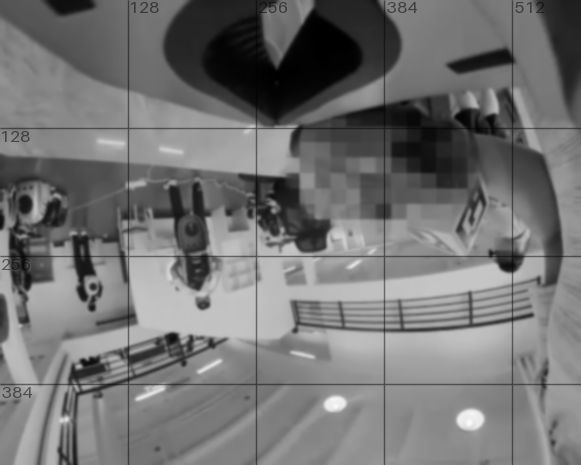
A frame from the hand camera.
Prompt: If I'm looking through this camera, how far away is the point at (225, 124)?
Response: Roughly 0.42 metres

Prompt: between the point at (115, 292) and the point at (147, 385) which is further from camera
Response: The point at (147, 385)

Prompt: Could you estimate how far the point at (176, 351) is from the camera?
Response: Roughly 4.44 metres

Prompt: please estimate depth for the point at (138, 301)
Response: Roughly 2.79 metres

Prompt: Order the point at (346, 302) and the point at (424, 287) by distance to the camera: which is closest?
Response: The point at (424, 287)

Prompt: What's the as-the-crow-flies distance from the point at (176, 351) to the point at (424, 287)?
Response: Roughly 6.32 metres

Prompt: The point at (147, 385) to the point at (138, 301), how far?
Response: Roughly 5.14 metres

